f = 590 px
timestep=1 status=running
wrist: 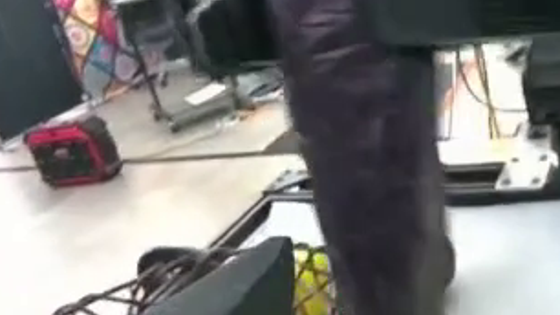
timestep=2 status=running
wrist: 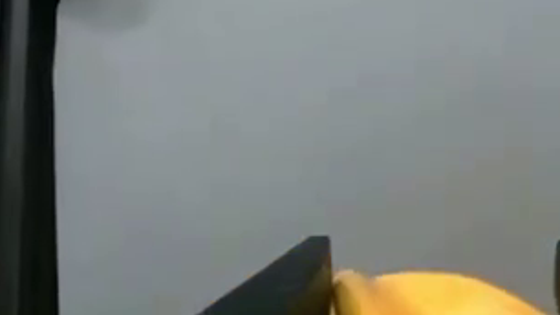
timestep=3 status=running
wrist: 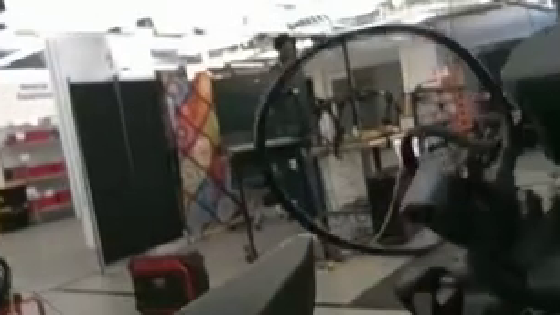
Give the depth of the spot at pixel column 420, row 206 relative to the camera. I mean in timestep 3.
Looks like 273 mm.

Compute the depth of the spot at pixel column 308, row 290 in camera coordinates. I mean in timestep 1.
Close to 426 mm.

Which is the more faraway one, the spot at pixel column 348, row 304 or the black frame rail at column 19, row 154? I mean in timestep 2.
It would be the black frame rail at column 19, row 154.

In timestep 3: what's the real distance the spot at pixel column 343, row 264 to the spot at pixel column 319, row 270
About 165 mm, straight-line.

